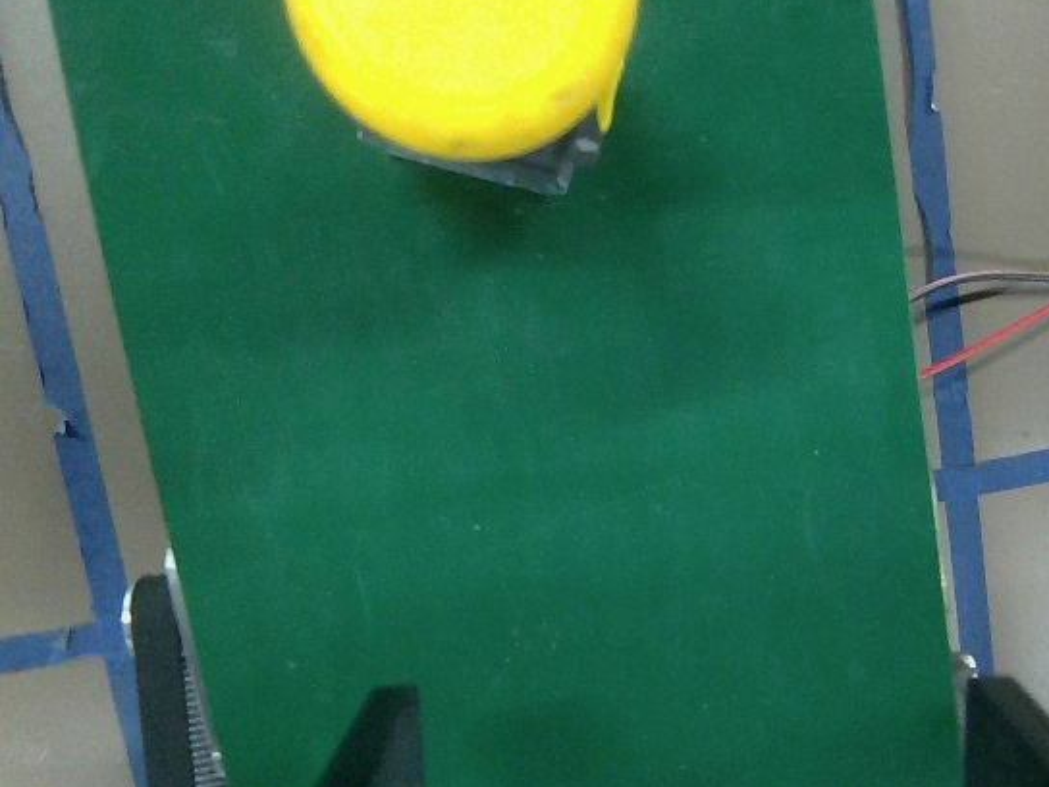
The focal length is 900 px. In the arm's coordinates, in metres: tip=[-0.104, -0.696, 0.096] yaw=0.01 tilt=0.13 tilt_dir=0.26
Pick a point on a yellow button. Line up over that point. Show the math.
Yellow button: pixel (469, 35)
Spot straight below the gripper: (664, 651)
Offset right in the picture ≈ -0.033 m
Offset up in the picture ≈ 0.104 m
Picture right, in the arm's axes = (cos(yaw), sin(yaw)) = (cos(0.01), sin(0.01)) = (1.000, 0.010)
Picture up, in the arm's axes = (-sin(yaw), cos(yaw)) = (-0.010, 1.000)
Move = offset right * picture right + offset up * picture up = -0.033 * (1.000, 0.010) + 0.104 * (-0.010, 1.000) = (-0.034, 0.104) m
Goal = tip + move = (-0.104, -0.696) + (-0.034, 0.104) = (-0.138, -0.592) m
Distance to move = sqrt((-0.034)^2 + 0.104^2) = 0.109 m
Lined up before moving (within 0.02 m)? 0.109 >= 0.02, so no
